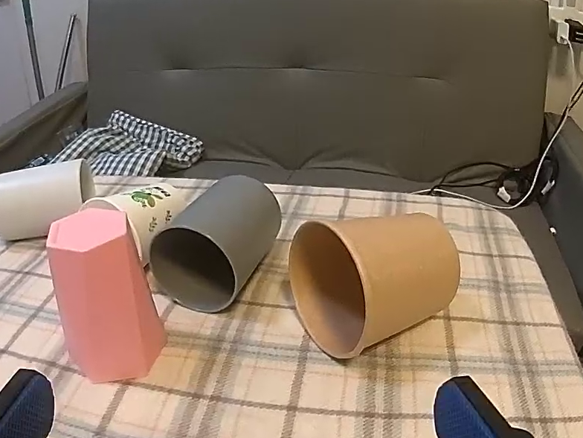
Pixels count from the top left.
I'd like to know the width of the brown cup at pixel <369, 281>. Answer: Around 7.8 centimetres
How far into the scene is the pink hexagonal cup at pixel <105, 298>, counting from the camera? Answer: Around 25.0 centimetres
Distance between the brown cup at pixel <369, 281> and the white cup at pixel <34, 196> please Answer: Around 31.9 centimetres
Distance of the white cup at pixel <34, 196> from the lens? Answer: Around 40.2 centimetres
